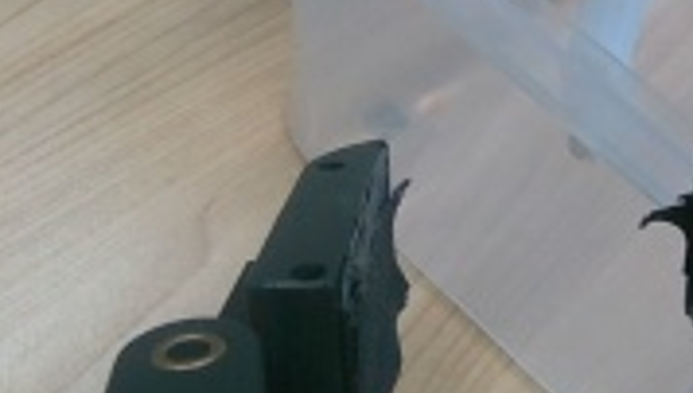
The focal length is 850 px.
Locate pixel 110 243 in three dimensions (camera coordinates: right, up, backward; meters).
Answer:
(-0.057, -0.012, -0.222)

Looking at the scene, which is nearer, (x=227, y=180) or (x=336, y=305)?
(x=336, y=305)

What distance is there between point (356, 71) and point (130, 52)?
8.4 centimetres

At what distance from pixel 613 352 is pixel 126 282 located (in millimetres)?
126

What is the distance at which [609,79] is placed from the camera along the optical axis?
0.130 m

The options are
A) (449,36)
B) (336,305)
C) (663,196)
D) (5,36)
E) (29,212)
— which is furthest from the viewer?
(5,36)

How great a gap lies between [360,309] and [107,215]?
15.3 centimetres

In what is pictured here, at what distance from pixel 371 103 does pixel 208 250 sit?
58 mm

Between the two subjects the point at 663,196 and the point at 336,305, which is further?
the point at 663,196

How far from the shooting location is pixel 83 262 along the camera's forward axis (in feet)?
0.717

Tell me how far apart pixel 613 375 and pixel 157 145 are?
136 mm

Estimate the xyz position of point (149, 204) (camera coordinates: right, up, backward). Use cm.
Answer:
(-4.9, -0.2, -22.9)

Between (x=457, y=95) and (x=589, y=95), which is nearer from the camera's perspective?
(x=589, y=95)

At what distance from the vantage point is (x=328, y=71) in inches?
8.10

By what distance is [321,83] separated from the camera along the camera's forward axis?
21.2 centimetres

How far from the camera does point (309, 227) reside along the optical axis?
0.303 feet

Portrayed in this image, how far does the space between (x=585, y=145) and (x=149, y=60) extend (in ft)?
0.494

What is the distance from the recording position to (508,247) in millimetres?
229

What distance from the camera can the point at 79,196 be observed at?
0.228 m

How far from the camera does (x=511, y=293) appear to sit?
0.223 meters

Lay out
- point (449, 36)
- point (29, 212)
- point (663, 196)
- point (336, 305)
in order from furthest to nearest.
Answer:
point (29, 212), point (449, 36), point (663, 196), point (336, 305)

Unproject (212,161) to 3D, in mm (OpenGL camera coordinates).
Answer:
(-35, 9, -237)

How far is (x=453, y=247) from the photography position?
0.227 m
